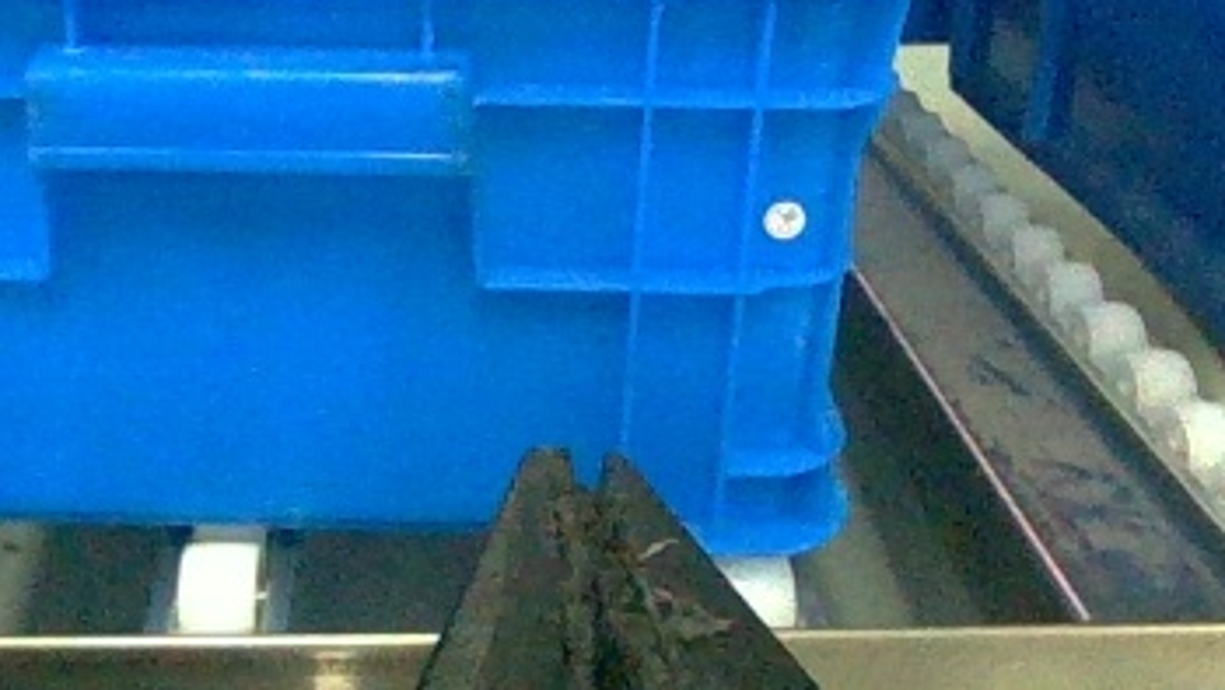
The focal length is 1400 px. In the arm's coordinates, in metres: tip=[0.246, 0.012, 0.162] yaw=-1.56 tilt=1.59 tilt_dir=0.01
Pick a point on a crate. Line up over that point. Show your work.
Crate: pixel (299, 127)
Going straight down, the gripper lands: below the picture
Offset right in the picture ≈ -0.042 m
Offset up in the picture ≈ 0.210 m
Picture right, in the arm's axes = (cos(yaw), sin(yaw)) = (cos(-1.56), sin(-1.56)) = (0.011, -1.000)
Picture up, in the arm's axes = (-sin(yaw), cos(yaw)) = (1.000, 0.011)
Move = offset right × picture right + offset up × picture up = -0.042 × (0.011, -1.000) + 0.210 × (1.000, 0.011) = (0.210, 0.044) m
Goal = tip + move = (0.246, 0.012) + (0.210, 0.044) = (0.456, 0.056) m
Length of the move = √(0.210² + 0.044²) = 0.215 m
Lined up before the move (within 0.02 m)? 0.215 ≥ 0.02, so no
